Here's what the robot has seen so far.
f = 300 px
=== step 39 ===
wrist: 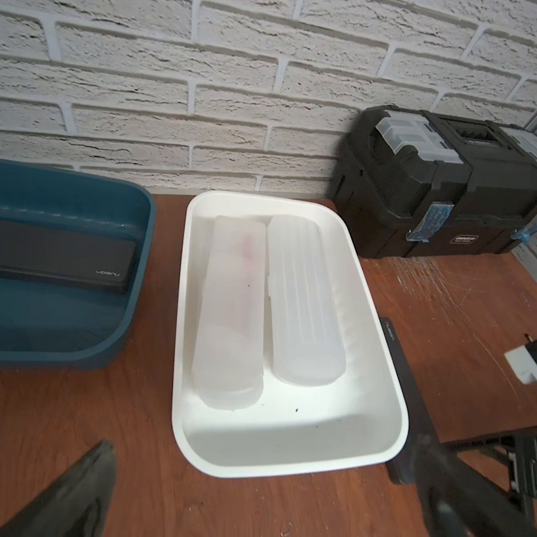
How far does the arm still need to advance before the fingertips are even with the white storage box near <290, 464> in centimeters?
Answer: 10.9
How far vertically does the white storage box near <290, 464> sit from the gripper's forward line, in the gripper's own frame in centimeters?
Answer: 17.6 down
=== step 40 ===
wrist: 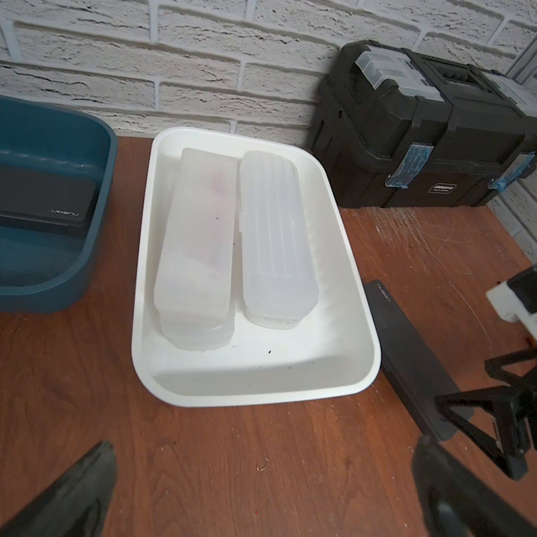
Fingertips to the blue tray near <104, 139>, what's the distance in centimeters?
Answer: 41.3
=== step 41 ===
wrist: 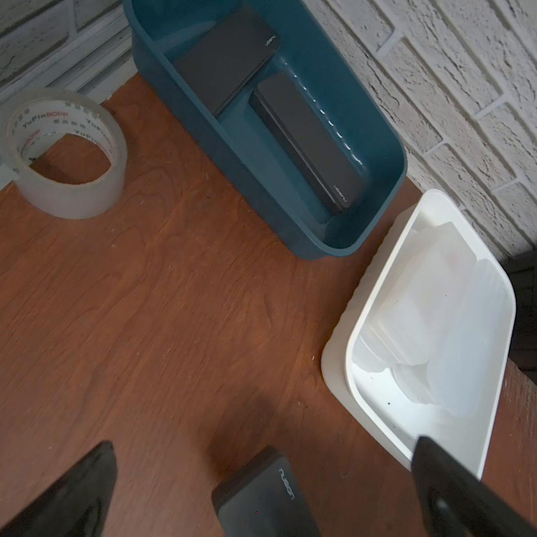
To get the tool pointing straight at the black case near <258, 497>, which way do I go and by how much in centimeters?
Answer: 0.8 left, then 18.4 down
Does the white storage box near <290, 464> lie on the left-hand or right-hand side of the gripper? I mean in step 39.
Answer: right
